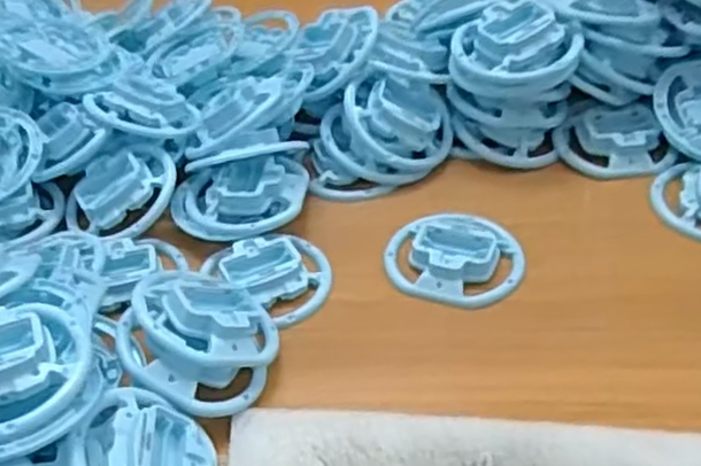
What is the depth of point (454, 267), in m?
0.615
